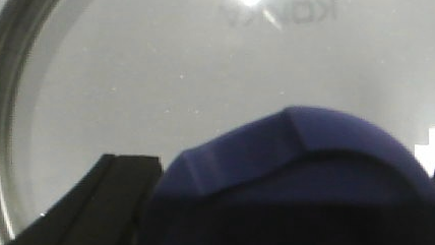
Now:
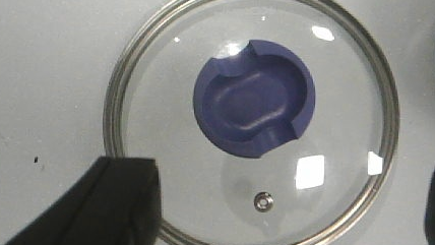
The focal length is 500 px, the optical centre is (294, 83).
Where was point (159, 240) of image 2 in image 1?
out of view
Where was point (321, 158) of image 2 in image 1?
hidden
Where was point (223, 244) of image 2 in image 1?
out of view
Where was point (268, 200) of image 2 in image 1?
out of view
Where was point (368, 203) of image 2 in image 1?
out of view
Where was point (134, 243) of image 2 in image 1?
on the gripper
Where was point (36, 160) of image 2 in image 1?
out of view
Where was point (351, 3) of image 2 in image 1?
out of view
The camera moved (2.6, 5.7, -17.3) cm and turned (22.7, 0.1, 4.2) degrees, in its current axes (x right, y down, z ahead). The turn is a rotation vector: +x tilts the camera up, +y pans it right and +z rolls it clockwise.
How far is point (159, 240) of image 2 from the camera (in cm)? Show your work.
Match in image 1: out of view, so can't triangulate
Depth ≈ 28.5 cm
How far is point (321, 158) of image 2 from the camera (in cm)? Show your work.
Match in image 1: hidden, so can't triangulate
Depth ≈ 30.1 cm
